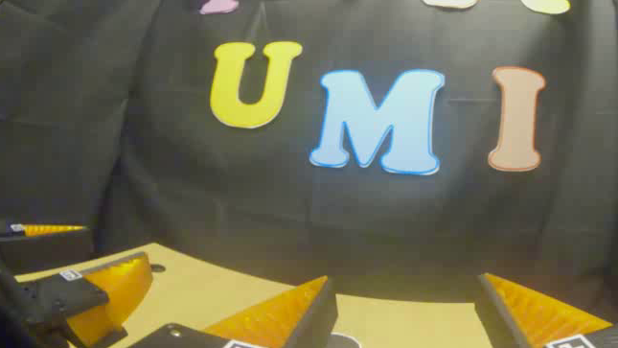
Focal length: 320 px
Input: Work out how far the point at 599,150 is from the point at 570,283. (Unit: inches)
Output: 17.5 inches
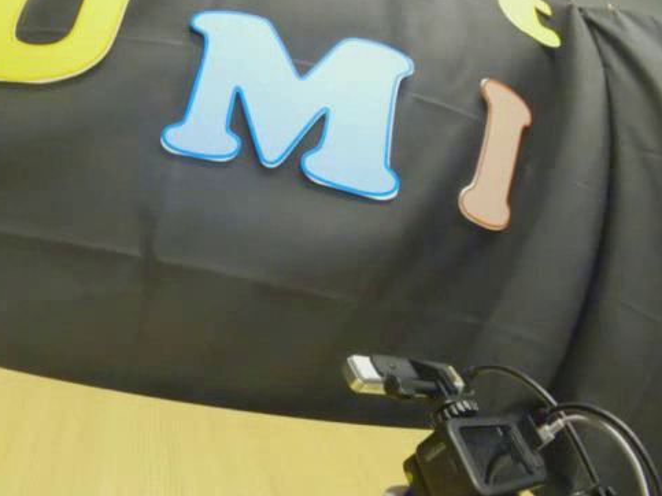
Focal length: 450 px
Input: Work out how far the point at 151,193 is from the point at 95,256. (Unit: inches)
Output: 6.3 inches
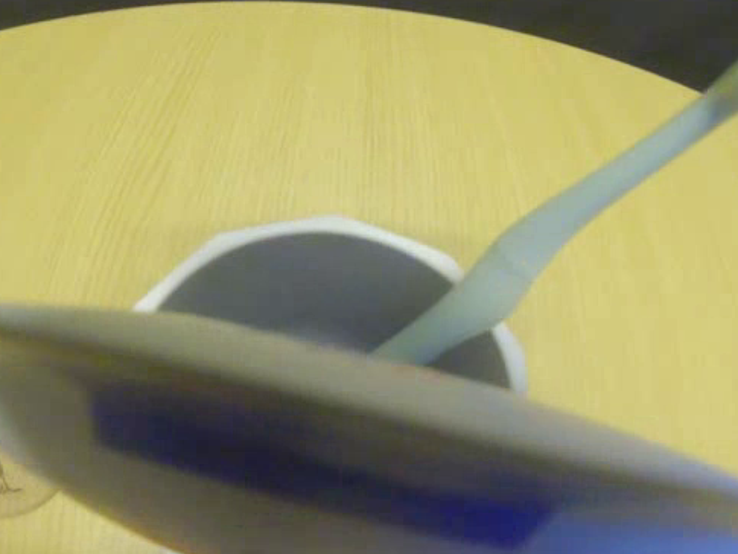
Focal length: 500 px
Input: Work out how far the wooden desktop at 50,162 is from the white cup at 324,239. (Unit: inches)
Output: 8.0 inches
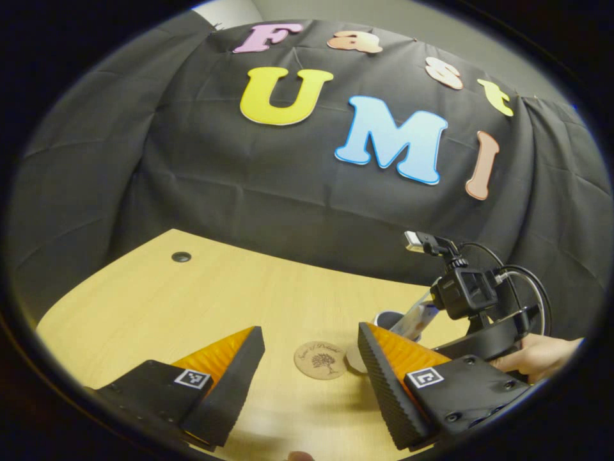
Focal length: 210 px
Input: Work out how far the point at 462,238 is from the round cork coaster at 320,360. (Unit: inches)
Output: 34.7 inches
